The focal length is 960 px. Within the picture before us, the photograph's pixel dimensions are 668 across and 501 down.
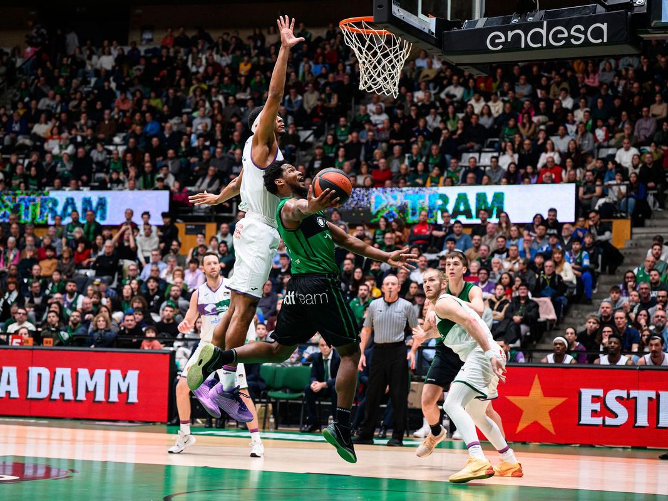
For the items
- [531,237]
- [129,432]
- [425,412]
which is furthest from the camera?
[531,237]

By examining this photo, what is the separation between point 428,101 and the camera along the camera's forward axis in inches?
890

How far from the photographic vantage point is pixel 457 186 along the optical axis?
1893cm

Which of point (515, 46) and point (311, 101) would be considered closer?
point (515, 46)

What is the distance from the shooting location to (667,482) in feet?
29.0

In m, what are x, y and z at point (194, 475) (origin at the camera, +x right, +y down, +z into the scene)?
(-1.23, 1.98, 8.49)

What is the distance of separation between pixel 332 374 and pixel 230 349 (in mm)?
6237

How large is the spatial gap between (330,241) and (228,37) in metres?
20.8

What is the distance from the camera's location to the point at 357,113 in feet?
79.3

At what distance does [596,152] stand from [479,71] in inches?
399

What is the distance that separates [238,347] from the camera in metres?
8.25

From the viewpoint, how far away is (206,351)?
25.9ft

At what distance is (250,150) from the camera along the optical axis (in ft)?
29.1

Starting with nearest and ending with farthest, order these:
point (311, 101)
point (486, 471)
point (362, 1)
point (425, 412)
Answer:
point (486, 471) < point (425, 412) < point (311, 101) < point (362, 1)

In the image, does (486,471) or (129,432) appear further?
(129,432)

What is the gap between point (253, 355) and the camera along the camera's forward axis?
8097 millimetres

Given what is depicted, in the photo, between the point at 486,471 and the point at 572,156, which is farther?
the point at 572,156

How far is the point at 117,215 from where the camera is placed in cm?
2209

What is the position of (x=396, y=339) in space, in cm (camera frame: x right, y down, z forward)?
(86, 122, 1318)

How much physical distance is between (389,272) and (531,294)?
2.86 m

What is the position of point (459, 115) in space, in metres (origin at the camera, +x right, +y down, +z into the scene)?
(2.91, -3.12, 22.22)

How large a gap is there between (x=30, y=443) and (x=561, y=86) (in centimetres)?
1465

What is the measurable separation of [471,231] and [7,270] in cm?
1030
